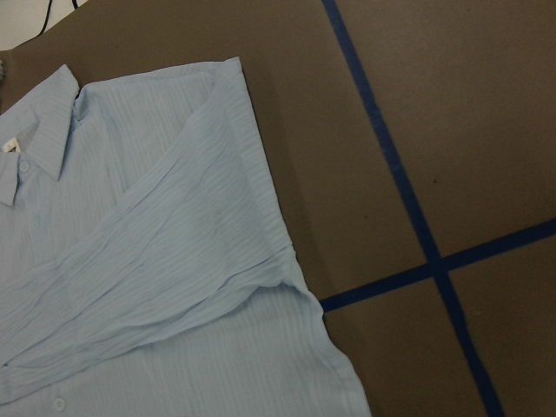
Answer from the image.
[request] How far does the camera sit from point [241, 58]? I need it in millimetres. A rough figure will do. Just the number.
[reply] 369
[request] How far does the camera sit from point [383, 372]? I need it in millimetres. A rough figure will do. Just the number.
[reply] 285
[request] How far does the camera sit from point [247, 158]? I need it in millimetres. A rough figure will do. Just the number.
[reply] 329
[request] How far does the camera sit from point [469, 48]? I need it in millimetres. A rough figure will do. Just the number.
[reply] 295
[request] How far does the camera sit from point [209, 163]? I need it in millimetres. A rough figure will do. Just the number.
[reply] 357
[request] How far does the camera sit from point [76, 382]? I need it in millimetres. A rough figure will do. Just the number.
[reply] 382
